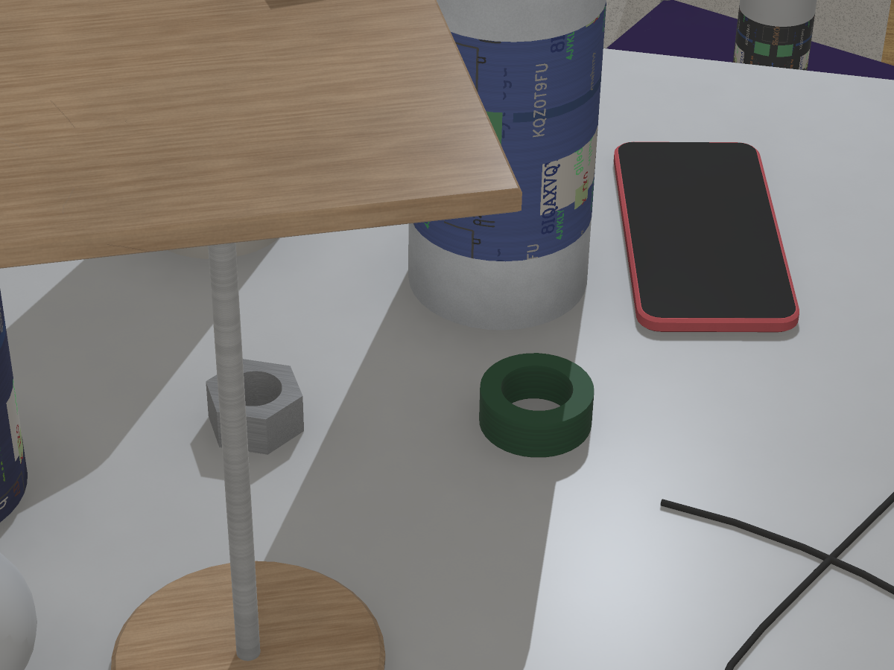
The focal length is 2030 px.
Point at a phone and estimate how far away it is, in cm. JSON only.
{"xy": [702, 239], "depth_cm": 101.0}
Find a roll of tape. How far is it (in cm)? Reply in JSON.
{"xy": [532, 424], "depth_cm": 87.7}
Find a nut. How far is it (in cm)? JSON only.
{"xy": [264, 406], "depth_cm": 88.2}
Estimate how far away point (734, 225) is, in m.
1.020
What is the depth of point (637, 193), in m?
1.043
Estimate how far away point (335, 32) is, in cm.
63.1
